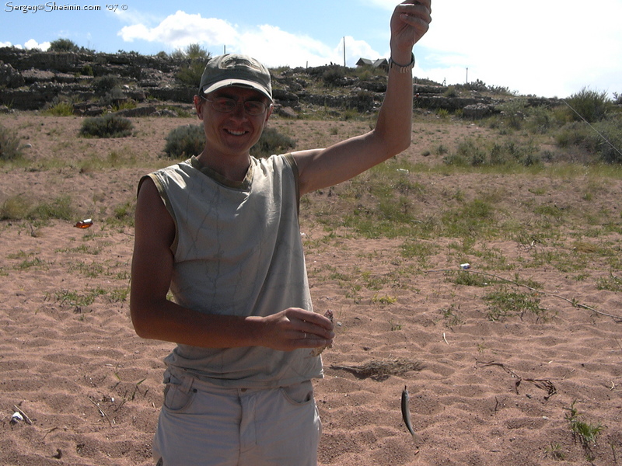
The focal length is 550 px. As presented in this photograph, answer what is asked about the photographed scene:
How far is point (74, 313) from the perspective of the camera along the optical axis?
5.03m

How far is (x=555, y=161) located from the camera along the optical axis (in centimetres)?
1609

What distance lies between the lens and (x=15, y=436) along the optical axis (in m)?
3.02

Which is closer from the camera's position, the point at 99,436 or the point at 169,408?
the point at 169,408

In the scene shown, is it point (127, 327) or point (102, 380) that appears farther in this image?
point (127, 327)

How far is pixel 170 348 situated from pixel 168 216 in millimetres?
3095

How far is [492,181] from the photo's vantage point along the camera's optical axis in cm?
1188

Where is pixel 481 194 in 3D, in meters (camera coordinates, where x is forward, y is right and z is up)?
(11.10, 3.47, 0.78)

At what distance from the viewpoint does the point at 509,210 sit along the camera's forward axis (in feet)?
34.4

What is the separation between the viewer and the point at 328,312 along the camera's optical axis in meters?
1.53

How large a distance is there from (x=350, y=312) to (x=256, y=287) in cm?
373

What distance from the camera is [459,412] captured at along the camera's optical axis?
131 inches

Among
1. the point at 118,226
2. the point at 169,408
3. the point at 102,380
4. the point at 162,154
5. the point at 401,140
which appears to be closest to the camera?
the point at 169,408

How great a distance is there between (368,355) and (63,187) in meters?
8.12

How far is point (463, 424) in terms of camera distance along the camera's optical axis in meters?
3.19

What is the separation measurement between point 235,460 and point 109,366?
2.77 meters

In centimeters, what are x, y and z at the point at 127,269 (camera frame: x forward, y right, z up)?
(659, -221, -44)

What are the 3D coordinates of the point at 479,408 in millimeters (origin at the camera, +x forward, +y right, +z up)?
(3373, 1039, -1083)

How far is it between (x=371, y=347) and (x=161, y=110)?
65.0 feet

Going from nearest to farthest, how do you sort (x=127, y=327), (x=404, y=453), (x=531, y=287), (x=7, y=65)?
1. (x=404, y=453)
2. (x=127, y=327)
3. (x=531, y=287)
4. (x=7, y=65)

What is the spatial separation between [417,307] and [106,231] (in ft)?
17.9

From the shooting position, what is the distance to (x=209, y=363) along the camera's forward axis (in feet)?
4.95

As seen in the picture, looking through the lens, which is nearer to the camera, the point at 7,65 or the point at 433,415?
the point at 433,415
